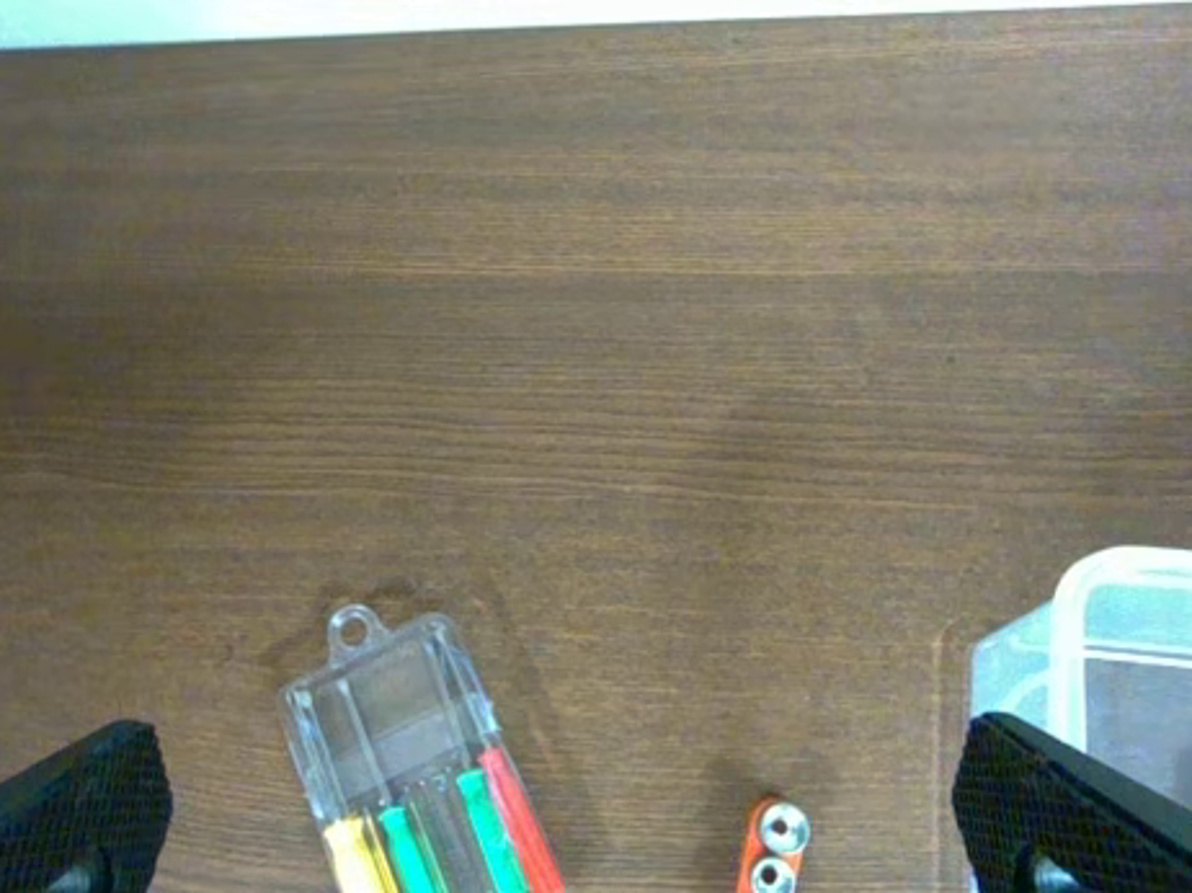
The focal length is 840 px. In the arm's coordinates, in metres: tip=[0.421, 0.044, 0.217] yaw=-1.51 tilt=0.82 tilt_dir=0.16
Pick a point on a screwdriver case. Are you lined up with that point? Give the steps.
Screwdriver case: pixel (437, 842)
Spot straight below the gripper: (629, 779)
Error right in the picture: about -0.069 m
Error up in the picture: about -0.022 m
Picture right, in the arm's axes = (cos(yaw), sin(yaw)) = (cos(-1.51), sin(-1.51)) = (0.061, -0.998)
Picture up, in the arm's axes = (-sin(yaw), cos(yaw)) = (0.998, 0.061)
Move = error right * picture right + error up * picture up = -0.069 * (0.061, -0.998) + (-0.022) * (0.998, 0.061) = (-0.026, 0.068) m
Goal = tip + move = (0.421, 0.044) + (-0.026, 0.068) = (0.395, 0.112) m
Distance to move = sqrt((-0.026)^2 + 0.068^2) = 0.073 m
Lined up (within 0.02 m)? 0.073 >= 0.02, so no
